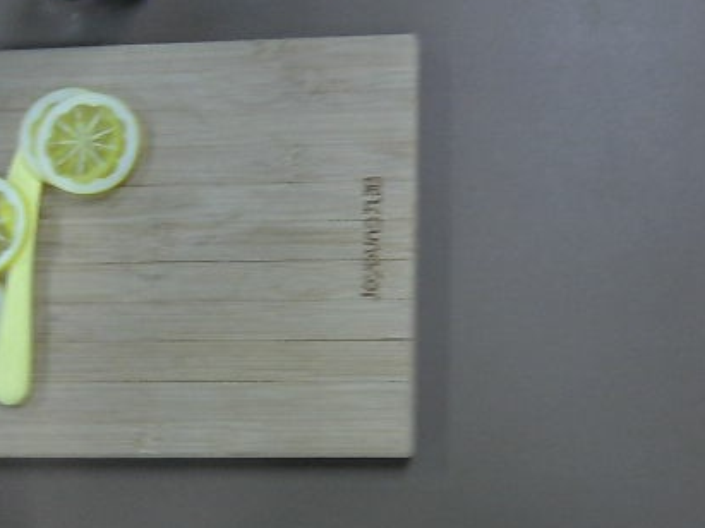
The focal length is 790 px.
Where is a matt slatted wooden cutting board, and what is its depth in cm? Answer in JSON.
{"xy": [227, 299], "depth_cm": 44.2}
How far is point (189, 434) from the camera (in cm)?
43.5
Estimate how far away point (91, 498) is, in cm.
45.2
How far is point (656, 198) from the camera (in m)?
0.448
